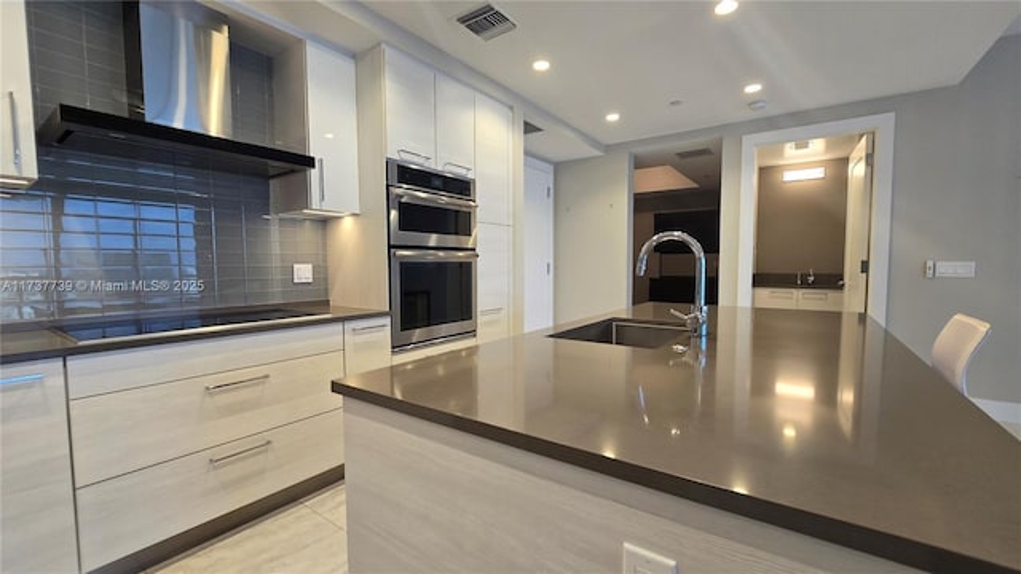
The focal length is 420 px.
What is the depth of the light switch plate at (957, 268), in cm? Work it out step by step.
Endpoints: (935, 269), (975, 269)
True span ≈ 30.2 cm
Apparent span = 975 - 935 = 40 px
Depth = focal length × true span / apparent span = 420 × 30.2 / 40 = 317.1 cm
